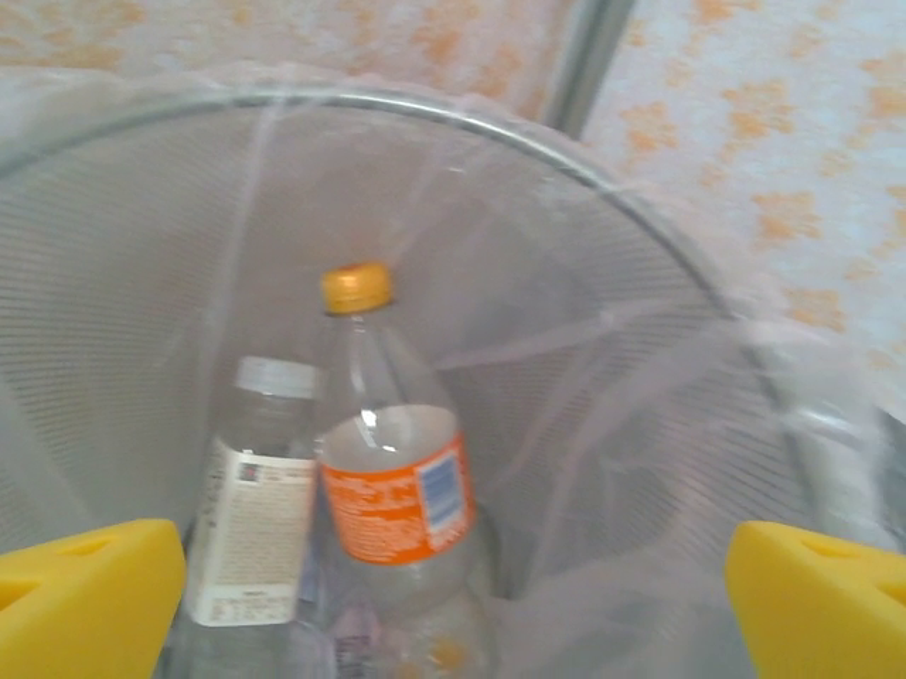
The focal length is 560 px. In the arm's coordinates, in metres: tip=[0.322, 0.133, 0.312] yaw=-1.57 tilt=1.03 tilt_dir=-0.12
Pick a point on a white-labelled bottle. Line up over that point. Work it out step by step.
White-labelled bottle: at (255, 525)
Where the gripper would land: (375, 651)
Offset right in the picture ~ -0.063 m
Offset up in the picture ~ 0.046 m
Picture right, in the arm's axes = (cos(yaw), sin(yaw)) = (cos(-1.57), sin(-1.57)) = (0.001, -1.000)
Picture up, in the arm's axes = (-sin(yaw), cos(yaw)) = (1.000, 0.001)
Move = offset right * picture right + offset up * picture up = -0.063 * (0.001, -1.000) + 0.046 * (1.000, 0.001) = (0.046, 0.063) m
New position = tip + move = (0.322, 0.133) + (0.046, 0.063) = (0.368, 0.196) m
Length of the move = sqrt(0.046**2 + 0.063**2) = 0.078 m
Lined up before the move (within 0.02 m)? 0.078 >= 0.02, so no
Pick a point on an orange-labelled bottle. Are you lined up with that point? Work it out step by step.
Orange-labelled bottle: at (391, 483)
Where the gripper would land: (375, 651)
Offset right in the picture ~ -0.002 m
Offset up in the picture ~ 0.059 m
Picture right, in the arm's axes = (cos(yaw), sin(yaw)) = (cos(-1.57), sin(-1.57)) = (0.001, -1.000)
Picture up, in the arm's axes = (-sin(yaw), cos(yaw)) = (1.000, 0.001)
Move = offset right * picture right + offset up * picture up = -0.002 * (0.001, -1.000) + 0.059 * (1.000, 0.001) = (0.059, 0.002) m
New position = tip + move = (0.322, 0.133) + (0.059, 0.002) = (0.381, 0.135) m
Length of the move = sqrt(0.059**2 + 0.002**2) = 0.059 m
Lined up (within 0.02 m)? 0.059 >= 0.02, so no
